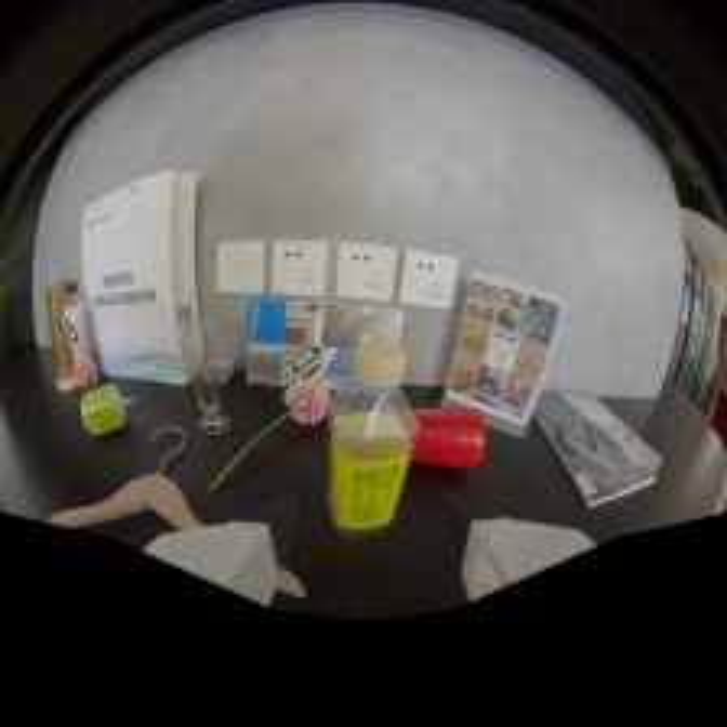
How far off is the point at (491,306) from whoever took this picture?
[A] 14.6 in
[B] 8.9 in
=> A
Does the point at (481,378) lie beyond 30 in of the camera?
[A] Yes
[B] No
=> B
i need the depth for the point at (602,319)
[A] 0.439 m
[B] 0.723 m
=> A
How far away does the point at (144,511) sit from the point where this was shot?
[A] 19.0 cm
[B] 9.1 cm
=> A
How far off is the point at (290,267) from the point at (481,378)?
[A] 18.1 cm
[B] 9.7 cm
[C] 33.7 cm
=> C
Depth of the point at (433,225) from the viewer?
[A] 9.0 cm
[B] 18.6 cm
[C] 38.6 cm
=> C
